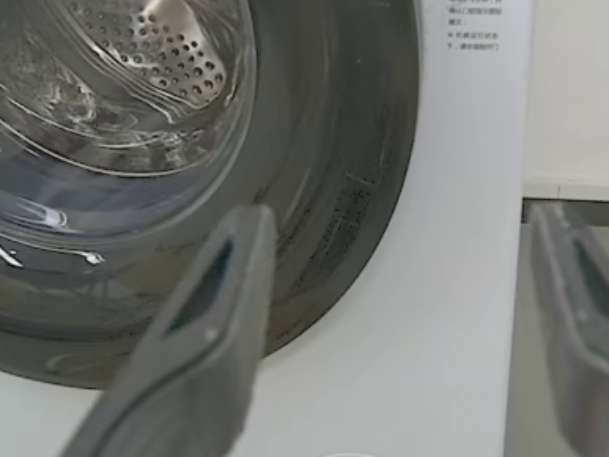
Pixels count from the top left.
Depth estimate for the surface at (x=263, y=170), please.
A. 32.9 cm B. 47.2 cm C. 67.7 cm D. 23.0 cm
B
Distance of the surface at (x=315, y=410) from the lens?
A. 31.5 cm B. 60.7 cm
B
Depth reading at the surface at (x=241, y=180)?
A. 48.9 cm B. 82.3 cm C. 233.6 cm D. 138.7 cm
A
So how far away from us is the surface at (x=41, y=90) in this picture?
A. 41.1 cm B. 58.7 cm
B
Can you tell if the surface at (x=35, y=356) is more than 37 cm away from the camera?
A. No B. Yes
B
Tell me the distance between the surface at (x=136, y=153) and the surface at (x=263, y=170).
A. 8.9 cm B. 46.1 cm C. 26.7 cm D. 15.4 cm
D
Tell me if the surface at (x=136, y=153) is beyond 140 cm from the camera.
A. No B. Yes
A
Where along the depth axis is the surface at (x=496, y=445), counting from the camera?
A. 92.9 cm B. 37.3 cm C. 58.9 cm
C
